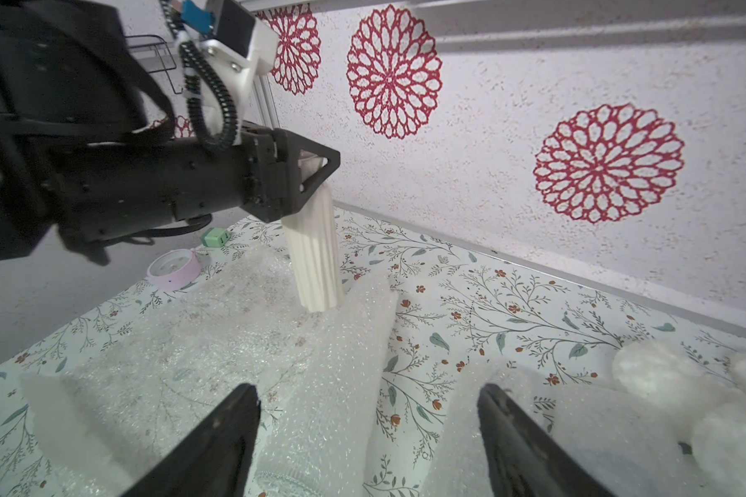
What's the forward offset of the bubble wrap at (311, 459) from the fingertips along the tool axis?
0.076 meters
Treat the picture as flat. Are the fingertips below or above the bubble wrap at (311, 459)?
above
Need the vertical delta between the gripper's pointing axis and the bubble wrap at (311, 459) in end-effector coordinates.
down: 0.179 meters
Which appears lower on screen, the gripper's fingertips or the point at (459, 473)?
the point at (459, 473)
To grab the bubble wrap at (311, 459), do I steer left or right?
left
